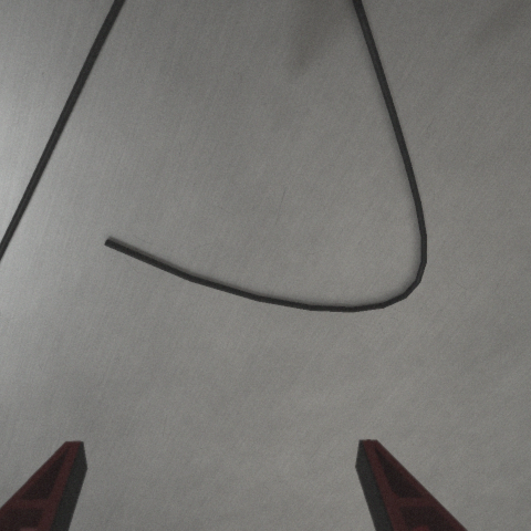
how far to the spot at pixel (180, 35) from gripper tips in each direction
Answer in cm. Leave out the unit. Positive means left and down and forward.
1.6, -9.0, 12.7
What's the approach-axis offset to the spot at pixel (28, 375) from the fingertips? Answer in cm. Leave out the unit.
13.3
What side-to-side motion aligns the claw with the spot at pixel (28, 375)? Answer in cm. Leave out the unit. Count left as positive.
10.6
